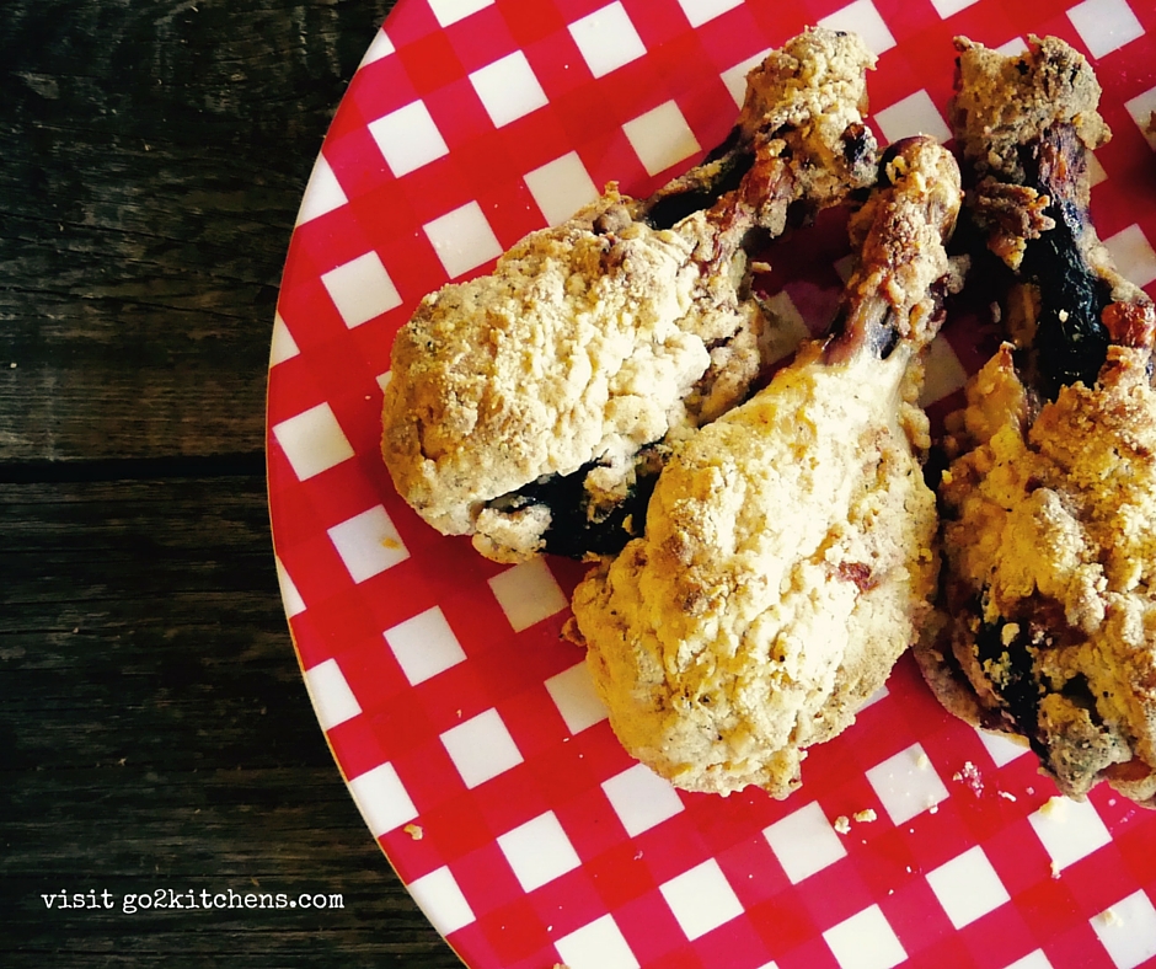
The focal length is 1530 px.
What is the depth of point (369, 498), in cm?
31.3
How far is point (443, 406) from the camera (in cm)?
28.0
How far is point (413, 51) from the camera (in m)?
0.315
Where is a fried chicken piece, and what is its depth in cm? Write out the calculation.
Position in the image: (791, 526)
Edges: (673, 782), (953, 162)
Span in the image = √((953 - 673)² + (782 - 162)²) = 680 px
Real span ≈ 12.5 cm
Depth = focal length × real span / span in the image = 1530 × 12.5 / 680 = 28.1 cm
